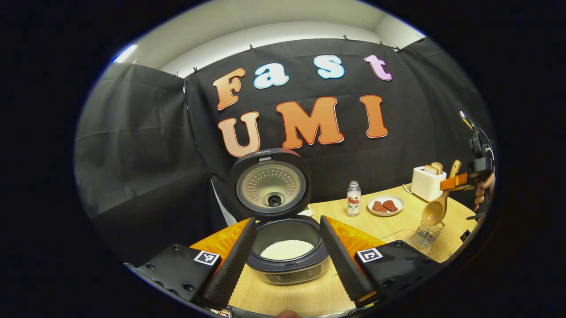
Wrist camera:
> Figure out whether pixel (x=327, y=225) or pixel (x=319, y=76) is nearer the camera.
pixel (x=327, y=225)
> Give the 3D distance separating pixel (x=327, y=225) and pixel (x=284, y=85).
84.1 centimetres
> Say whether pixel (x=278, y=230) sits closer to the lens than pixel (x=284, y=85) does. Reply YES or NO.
YES
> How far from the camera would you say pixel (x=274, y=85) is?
73.3 centimetres
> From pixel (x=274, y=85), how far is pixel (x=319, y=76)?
27.5 centimetres
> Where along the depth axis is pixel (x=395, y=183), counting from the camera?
74.1 centimetres
